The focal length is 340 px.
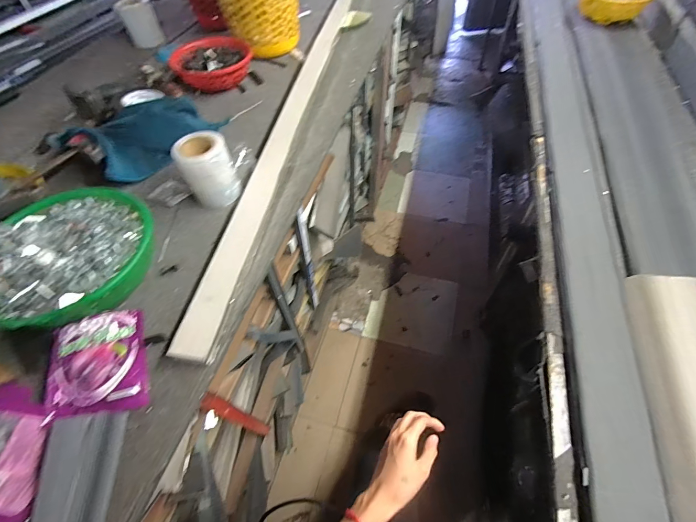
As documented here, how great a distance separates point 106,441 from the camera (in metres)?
0.38

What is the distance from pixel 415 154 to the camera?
2.18m

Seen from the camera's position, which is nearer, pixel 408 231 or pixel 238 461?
pixel 238 461

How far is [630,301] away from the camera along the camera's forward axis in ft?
1.86

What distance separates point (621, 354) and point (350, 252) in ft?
2.60

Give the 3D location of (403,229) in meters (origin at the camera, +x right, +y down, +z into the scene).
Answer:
(0.308, -0.174, 1.874)

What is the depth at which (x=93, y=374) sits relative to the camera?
41.3 centimetres

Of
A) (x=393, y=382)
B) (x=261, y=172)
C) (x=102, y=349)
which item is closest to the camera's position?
(x=102, y=349)

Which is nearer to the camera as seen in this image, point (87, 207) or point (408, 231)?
point (87, 207)

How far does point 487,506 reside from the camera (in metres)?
1.01

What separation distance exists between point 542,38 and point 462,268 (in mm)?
916

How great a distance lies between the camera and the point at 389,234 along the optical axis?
1.84m

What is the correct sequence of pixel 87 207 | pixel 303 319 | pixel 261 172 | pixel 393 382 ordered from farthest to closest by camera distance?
pixel 393 382
pixel 303 319
pixel 261 172
pixel 87 207

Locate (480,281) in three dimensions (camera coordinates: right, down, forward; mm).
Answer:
(615, 95, 1554)

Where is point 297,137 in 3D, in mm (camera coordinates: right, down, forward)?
(-103, -256, 704)

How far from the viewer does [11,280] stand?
42.3 centimetres

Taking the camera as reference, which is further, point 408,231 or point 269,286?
point 408,231

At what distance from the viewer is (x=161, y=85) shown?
791 mm

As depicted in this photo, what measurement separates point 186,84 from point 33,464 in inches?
30.54

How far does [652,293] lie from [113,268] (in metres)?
0.83

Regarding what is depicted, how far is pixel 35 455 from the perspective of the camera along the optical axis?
36.9 cm

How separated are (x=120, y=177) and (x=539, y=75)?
1135mm

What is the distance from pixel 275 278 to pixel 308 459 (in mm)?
881
